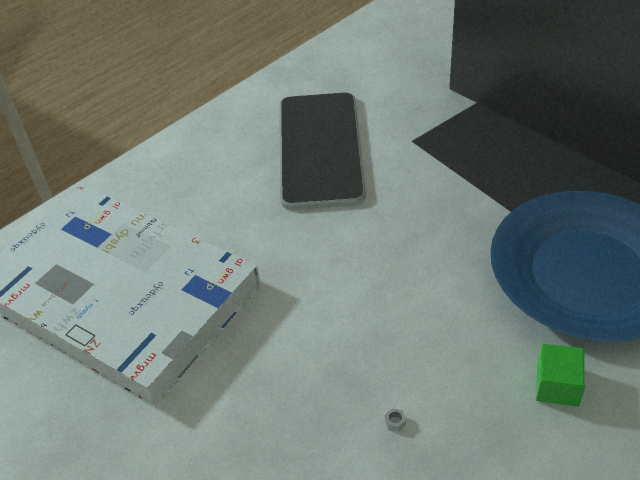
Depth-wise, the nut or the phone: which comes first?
The nut
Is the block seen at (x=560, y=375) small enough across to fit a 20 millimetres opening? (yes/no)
No
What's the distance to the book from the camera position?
Around 618 millimetres
